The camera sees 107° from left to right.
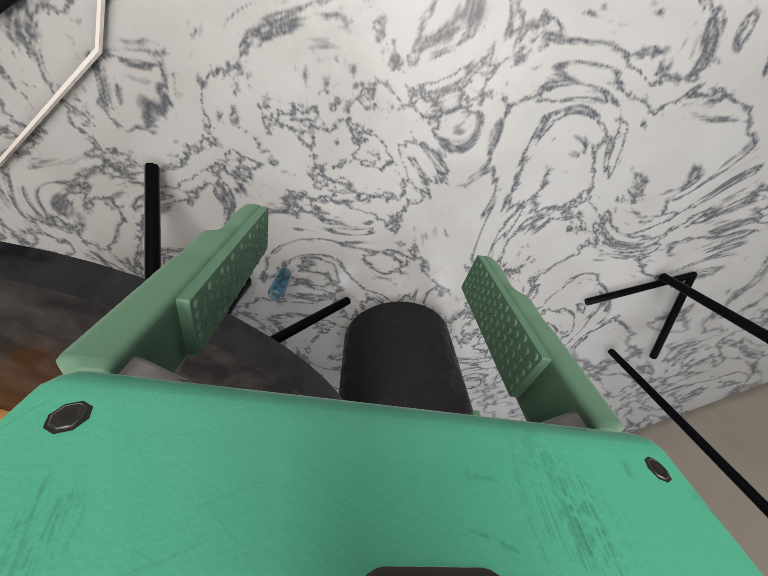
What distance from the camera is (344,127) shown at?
89.1cm

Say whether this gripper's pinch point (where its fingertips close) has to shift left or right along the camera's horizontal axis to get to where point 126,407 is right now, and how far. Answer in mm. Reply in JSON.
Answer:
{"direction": "left", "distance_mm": 30}

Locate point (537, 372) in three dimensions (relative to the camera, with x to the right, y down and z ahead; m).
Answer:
(0.052, 0.029, 0.096)

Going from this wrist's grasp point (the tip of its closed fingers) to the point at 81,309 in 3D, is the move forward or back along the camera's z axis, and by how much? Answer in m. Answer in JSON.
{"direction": "forward", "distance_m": 0.194}

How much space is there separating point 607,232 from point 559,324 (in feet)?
1.677

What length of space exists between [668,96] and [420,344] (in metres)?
1.120

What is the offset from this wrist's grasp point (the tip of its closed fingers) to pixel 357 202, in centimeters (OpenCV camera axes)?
(-9.2, -29.4, 89.0)

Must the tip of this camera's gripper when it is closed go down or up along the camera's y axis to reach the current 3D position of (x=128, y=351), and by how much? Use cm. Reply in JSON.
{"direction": "down", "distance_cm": 3.2}

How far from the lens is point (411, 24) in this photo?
2.476 feet

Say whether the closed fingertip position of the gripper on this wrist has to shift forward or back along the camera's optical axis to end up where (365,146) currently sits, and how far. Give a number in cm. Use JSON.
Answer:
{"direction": "forward", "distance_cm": 78.0}

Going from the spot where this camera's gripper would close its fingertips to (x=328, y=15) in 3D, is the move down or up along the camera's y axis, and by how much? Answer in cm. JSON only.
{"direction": "up", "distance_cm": 69.2}

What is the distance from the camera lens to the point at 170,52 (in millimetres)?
770

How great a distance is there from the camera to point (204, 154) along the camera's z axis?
0.922 meters

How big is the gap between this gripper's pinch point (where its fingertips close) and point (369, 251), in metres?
1.022

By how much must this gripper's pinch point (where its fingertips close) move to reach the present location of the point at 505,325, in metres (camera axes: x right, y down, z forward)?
(0.054, 0.034, -0.031)

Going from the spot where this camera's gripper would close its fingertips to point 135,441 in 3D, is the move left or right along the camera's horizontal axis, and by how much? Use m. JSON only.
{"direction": "left", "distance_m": 0.027}

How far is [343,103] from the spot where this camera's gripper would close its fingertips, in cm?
89.7

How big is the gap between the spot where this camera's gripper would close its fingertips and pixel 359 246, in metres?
1.012

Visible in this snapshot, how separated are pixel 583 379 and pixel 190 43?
3.684ft

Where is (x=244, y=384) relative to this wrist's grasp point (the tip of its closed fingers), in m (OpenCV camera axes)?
(-0.210, 0.167, 0.292)
